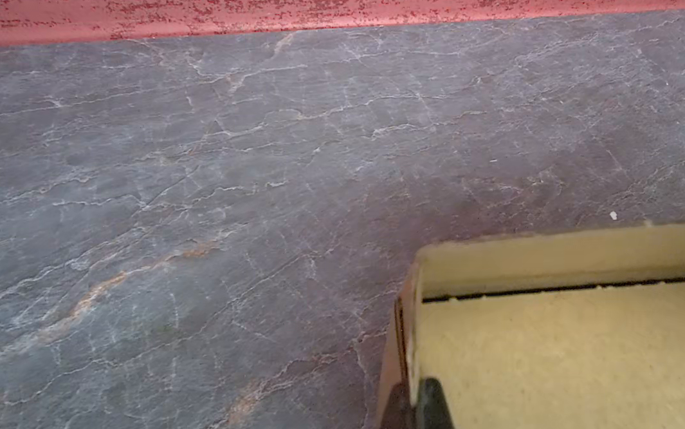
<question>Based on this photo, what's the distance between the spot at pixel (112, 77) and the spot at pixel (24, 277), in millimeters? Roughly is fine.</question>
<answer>approximately 189 mm</answer>
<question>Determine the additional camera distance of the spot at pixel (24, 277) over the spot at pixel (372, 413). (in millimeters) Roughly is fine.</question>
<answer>approximately 59 mm</answer>
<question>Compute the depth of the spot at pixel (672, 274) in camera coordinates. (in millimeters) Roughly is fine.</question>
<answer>approximately 113 mm</answer>
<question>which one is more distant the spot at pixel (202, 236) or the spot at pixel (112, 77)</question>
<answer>the spot at pixel (112, 77)</answer>
